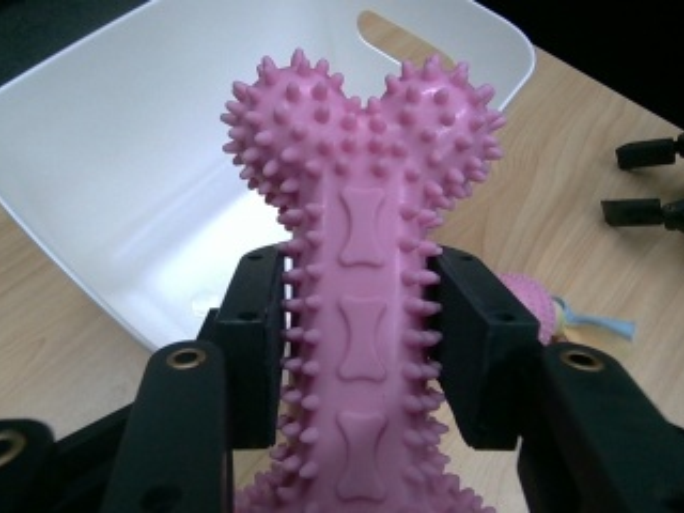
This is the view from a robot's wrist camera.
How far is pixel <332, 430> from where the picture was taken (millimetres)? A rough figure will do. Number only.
73
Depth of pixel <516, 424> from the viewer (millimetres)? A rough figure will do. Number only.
78
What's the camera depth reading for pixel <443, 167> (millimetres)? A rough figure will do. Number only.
87
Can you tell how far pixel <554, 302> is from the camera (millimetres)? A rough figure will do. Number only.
321
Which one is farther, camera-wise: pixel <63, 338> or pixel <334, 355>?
pixel <63, 338>
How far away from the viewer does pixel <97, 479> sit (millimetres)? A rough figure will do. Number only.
60
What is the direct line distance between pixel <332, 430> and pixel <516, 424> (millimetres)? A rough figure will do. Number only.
30
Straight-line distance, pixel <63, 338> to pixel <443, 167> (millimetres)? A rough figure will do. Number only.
302
